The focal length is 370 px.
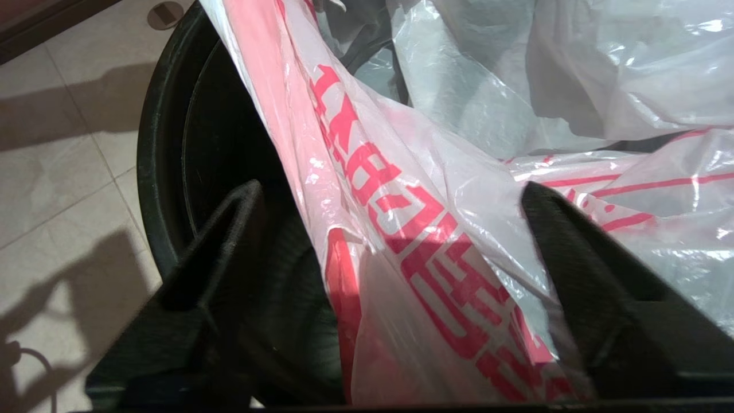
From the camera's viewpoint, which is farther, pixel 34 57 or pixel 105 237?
pixel 34 57

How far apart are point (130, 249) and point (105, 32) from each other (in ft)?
1.245

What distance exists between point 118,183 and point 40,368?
0.227 meters

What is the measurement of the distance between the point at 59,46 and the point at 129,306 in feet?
1.481

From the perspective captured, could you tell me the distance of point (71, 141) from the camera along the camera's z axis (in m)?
0.517

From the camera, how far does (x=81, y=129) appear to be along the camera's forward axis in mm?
524

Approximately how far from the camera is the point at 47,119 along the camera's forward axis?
53.3 cm

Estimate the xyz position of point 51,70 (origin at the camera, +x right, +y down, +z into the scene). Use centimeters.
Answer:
(-48.4, -20.9, 56.5)

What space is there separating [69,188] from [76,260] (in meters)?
0.105

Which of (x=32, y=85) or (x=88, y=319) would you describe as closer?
(x=88, y=319)

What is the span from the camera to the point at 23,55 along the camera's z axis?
57.7 centimetres

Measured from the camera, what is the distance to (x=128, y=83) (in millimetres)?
549

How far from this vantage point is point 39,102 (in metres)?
0.545

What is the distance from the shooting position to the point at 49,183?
19.49 inches

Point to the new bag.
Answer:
(401, 230)

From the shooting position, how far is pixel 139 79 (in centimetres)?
55.0

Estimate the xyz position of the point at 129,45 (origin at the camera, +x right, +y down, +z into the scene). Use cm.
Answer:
(-37.2, -25.3, 57.5)
